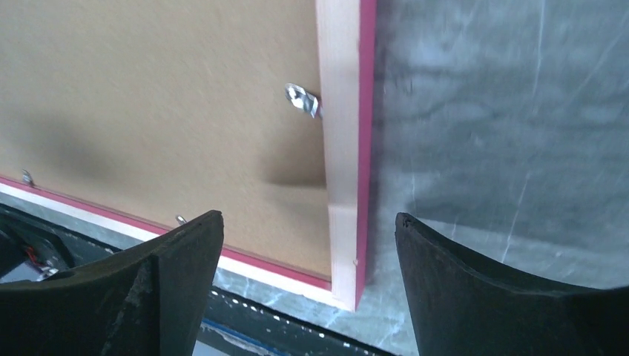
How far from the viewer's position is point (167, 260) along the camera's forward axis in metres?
0.094

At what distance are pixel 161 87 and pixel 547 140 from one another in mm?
173

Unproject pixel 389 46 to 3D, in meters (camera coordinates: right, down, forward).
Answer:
(0.025, -0.047, 0.117)

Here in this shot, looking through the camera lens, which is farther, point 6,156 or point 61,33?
point 6,156

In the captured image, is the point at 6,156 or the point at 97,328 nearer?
the point at 97,328

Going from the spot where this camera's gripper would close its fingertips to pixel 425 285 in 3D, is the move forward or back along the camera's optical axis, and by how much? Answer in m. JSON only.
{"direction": "back", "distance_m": 0.046}

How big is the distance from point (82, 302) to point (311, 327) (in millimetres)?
224

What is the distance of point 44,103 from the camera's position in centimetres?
21.5

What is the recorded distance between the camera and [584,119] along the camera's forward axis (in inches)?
4.16

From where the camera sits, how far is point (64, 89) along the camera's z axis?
0.198 metres

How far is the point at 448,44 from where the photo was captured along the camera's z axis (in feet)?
0.358

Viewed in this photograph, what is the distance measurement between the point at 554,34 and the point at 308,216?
0.421ft

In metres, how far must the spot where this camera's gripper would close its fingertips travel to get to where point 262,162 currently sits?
0.039

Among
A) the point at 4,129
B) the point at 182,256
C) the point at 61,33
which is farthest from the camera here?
the point at 4,129

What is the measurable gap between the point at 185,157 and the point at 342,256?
107mm

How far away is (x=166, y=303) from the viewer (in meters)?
0.093

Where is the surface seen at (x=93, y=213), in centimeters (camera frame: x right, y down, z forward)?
(-19.3, 3.2, 27.0)

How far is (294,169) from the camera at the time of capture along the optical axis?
160 mm

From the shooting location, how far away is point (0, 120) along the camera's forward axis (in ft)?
0.832

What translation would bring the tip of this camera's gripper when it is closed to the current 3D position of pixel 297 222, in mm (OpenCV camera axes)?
(-7, 7, 33)

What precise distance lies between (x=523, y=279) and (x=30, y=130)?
32.5cm

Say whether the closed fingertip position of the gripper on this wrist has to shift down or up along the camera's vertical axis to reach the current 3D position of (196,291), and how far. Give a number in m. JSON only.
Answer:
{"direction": "down", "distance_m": 0.023}

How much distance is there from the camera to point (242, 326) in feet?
1.011

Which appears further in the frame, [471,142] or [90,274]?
[471,142]

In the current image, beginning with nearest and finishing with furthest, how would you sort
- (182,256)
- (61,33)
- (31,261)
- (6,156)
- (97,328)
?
1. (97,328)
2. (182,256)
3. (61,33)
4. (6,156)
5. (31,261)

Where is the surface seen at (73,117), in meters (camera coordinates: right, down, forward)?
(-0.164, -0.039, 0.211)

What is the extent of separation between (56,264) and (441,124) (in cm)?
49.5
